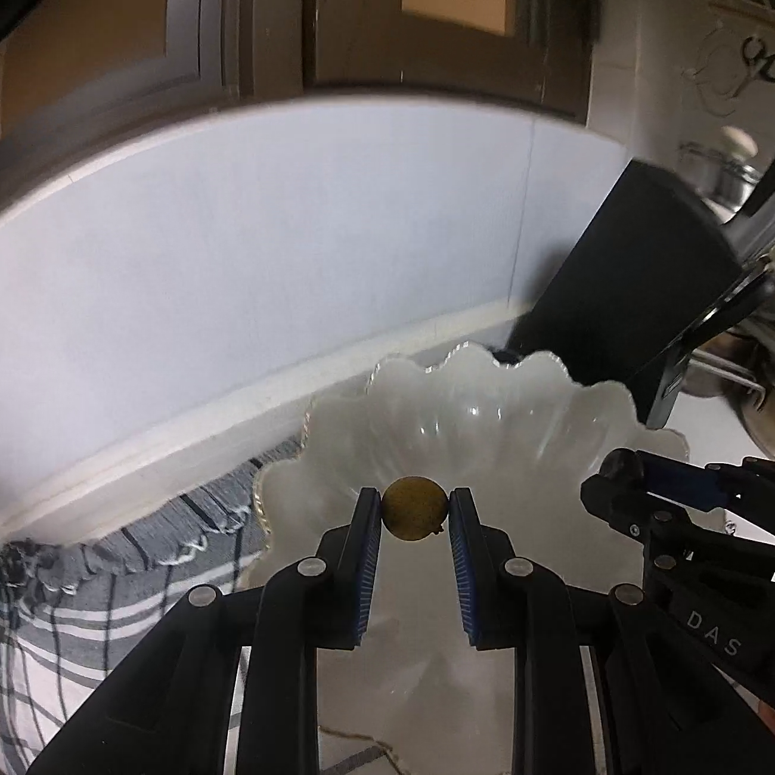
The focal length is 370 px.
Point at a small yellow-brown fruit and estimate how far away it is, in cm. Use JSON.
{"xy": [413, 501], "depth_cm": 11.6}
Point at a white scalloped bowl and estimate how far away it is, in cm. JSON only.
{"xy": [519, 434], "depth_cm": 27.5}
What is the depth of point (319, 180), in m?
0.191
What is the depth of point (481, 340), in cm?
35.3
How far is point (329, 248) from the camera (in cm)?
22.8
